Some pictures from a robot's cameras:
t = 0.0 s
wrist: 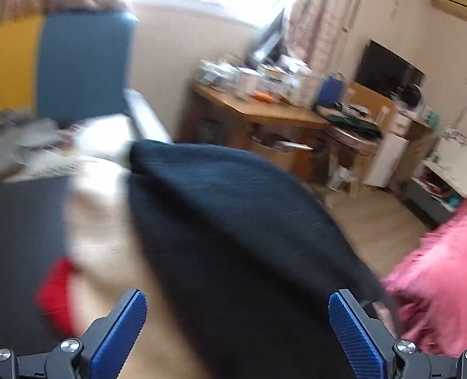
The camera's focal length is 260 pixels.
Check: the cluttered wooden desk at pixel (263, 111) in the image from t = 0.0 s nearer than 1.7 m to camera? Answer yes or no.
Yes
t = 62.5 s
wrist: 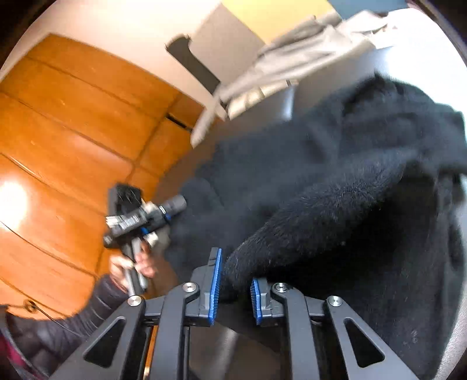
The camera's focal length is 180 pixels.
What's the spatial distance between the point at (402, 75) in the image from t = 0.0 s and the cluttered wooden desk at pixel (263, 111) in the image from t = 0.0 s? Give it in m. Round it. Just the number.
1.6
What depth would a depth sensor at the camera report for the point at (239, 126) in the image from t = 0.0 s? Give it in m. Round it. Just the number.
1.1
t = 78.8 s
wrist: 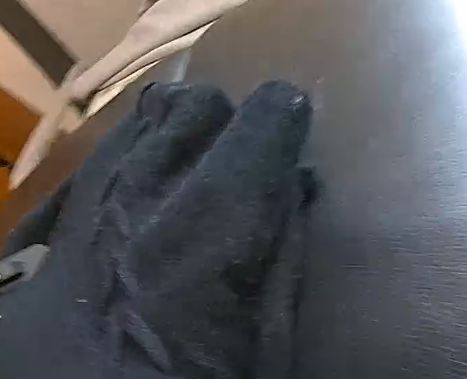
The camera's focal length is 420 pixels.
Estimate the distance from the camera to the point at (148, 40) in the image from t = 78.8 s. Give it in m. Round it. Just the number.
0.8
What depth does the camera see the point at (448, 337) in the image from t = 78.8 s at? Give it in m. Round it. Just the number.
0.1
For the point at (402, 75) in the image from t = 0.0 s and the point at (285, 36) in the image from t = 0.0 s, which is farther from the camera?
point at (402, 75) in the image from t = 0.0 s
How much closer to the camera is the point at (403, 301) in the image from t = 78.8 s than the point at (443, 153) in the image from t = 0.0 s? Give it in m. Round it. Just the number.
1.6
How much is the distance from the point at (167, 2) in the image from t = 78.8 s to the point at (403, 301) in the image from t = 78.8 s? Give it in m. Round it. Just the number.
0.8
